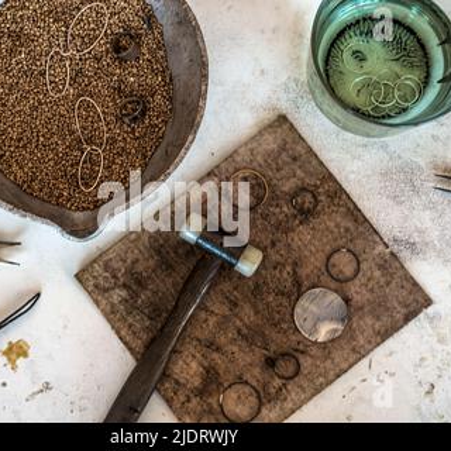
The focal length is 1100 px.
Quick one: is the round metal disc @ column 322, row 316 under 9.4 centimeters wide?
Answer: yes
Can you estimate how wide the leather work pad @ column 264, row 303 actually is (centimetres)?
Answer: 18.8 centimeters
Distance from the round metal disc @ column 322, row 316 to the leather work pad @ column 264, row 303 (centimetres)?
Answer: 4.5 centimeters
